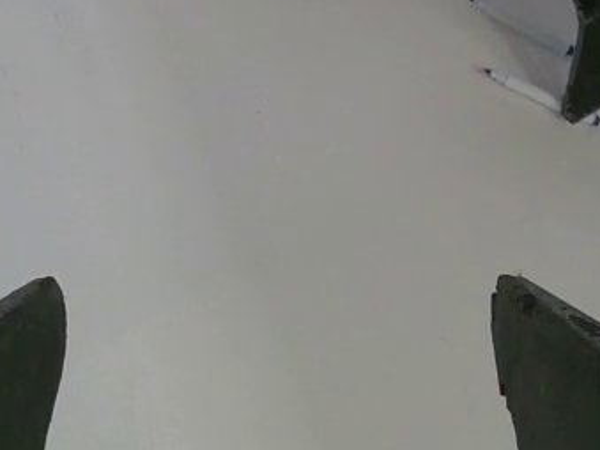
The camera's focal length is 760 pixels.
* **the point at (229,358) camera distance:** 419 mm
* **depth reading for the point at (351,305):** 445 mm
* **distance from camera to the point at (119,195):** 450 mm
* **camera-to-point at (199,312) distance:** 427 mm
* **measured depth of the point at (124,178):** 455 mm
